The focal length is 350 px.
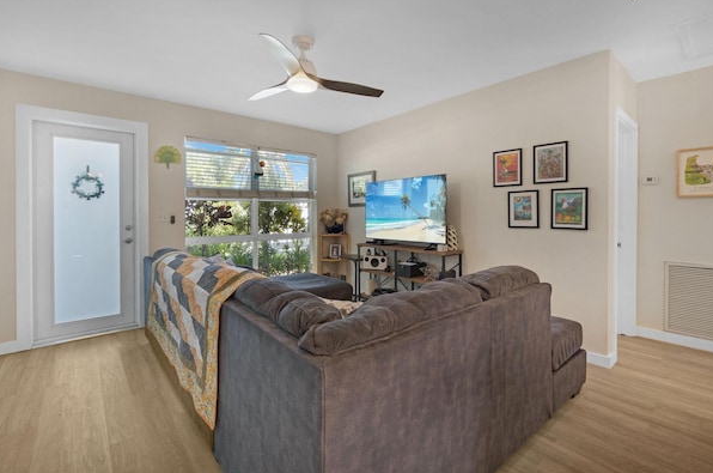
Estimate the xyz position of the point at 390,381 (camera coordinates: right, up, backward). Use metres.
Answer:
(0.11, -0.45, -1.08)

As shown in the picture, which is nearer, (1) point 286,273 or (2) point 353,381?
(2) point 353,381

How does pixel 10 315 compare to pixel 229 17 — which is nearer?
pixel 229 17

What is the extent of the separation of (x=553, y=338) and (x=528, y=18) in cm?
200

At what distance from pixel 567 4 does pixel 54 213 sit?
4398 mm

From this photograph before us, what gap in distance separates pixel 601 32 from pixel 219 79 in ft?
9.99

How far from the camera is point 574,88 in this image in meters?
2.80

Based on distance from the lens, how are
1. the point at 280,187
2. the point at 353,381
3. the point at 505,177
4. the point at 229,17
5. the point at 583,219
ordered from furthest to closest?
the point at 280,187
the point at 505,177
the point at 583,219
the point at 229,17
the point at 353,381

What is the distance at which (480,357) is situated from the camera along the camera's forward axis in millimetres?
1426

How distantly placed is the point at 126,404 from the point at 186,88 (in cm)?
275

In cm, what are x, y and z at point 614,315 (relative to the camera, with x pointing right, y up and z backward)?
(207, -63, -279)

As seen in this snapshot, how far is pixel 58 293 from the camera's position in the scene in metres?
3.26

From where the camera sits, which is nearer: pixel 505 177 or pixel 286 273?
pixel 505 177

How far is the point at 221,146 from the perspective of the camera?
417 cm

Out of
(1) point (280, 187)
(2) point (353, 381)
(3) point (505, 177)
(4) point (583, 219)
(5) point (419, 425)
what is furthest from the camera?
(1) point (280, 187)

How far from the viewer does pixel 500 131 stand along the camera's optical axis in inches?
130

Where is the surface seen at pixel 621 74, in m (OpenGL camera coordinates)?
(2.23, 1.36, -2.89)

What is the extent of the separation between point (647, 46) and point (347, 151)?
3439mm

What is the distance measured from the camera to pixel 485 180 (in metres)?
3.45

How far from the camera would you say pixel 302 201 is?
4957 millimetres

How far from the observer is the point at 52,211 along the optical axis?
3.18 metres

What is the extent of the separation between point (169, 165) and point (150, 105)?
63 cm

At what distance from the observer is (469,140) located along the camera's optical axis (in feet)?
11.7
